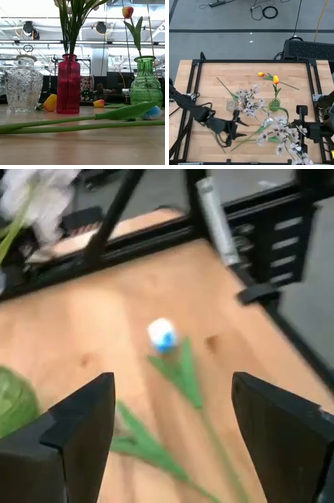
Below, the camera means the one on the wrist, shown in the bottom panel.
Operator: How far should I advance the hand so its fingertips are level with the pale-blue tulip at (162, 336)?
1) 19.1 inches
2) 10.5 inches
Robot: 2
